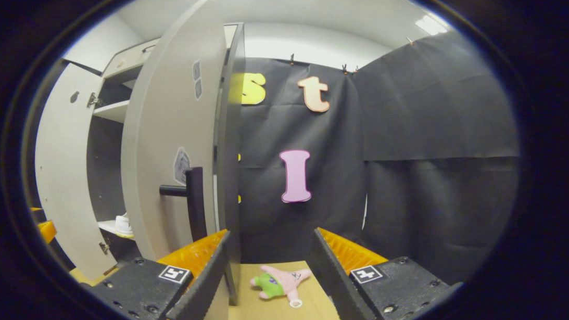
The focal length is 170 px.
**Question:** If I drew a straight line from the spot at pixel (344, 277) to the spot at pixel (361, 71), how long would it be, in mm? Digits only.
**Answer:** 1214

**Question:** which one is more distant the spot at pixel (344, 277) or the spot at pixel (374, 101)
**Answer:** spot at pixel (374, 101)

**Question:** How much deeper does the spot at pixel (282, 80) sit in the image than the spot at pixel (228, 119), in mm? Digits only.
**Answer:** 577

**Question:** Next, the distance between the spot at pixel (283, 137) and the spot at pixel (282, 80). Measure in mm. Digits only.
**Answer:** 421

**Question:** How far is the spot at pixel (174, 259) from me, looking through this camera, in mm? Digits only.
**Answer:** 72

